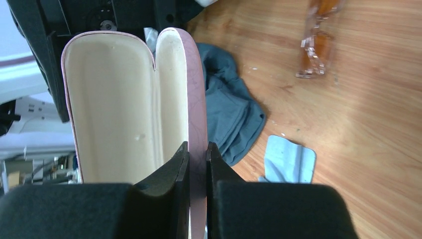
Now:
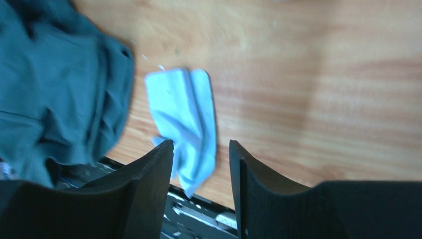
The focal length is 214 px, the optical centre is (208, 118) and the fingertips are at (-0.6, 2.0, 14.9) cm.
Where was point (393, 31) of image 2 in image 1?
out of view
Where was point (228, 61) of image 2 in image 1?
[334, 153]
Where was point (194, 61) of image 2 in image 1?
[309, 142]
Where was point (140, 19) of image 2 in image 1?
[279, 97]
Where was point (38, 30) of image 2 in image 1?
[212, 82]
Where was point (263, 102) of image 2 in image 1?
[350, 193]
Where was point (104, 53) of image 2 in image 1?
[247, 110]
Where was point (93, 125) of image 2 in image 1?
[221, 149]
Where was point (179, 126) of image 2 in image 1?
[281, 178]
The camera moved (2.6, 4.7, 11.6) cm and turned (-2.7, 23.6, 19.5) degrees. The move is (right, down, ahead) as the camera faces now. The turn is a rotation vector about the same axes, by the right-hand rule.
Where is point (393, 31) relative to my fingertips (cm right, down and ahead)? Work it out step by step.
Match in image 1: out of view, so can't triangulate
Estimated depth: about 14.3 cm
Right of the camera = (x - centre x) * depth / focal length = (393 - 208) * 14.3 / 214 = 12.4 cm
Down from the camera = (y - centre y) * depth / focal length = (31 - 118) * 14.3 / 214 = -5.8 cm
Offset = (right, down, depth) - fingertips = (12.4, -5.8, 14.3) - (-0.6, 2.0, 14.9) = (13.0, -7.8, -0.6) cm
Between the fingers? no
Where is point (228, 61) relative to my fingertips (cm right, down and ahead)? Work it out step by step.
Match in image 1: (334, 153)
Lens distortion: small
Without the rotation = (334, 153) rotated by (2.7, -23.6, -19.5) degrees = (237, 115)
Shift in y = 115 - 61 = 54 px
Pixels from centre = 115 - 118 = -3 px
Depth = (focal length * move down - pixels from centre * move ahead) / shift = (214 * 4.7 - (-3) * 11.6) / 54 = (1005.8 - (-34.8)) / 54 = 1040.6 / 54 = 19.3 cm
Right of the camera = (x - centre x) * depth / focal length = (228 - 208) * 19.3 / 214 = 1.8 cm
Down from the camera = (y - centre y) * depth / focal length = (61 - 118) * 19.3 / 214 = -5.1 cm
Offset = (right, down, depth) - fingertips = (1.8, -5.1, 19.3) - (-0.6, 2.0, 14.9) = (2.4, -7.1, 4.4) cm
Between the fingers? no
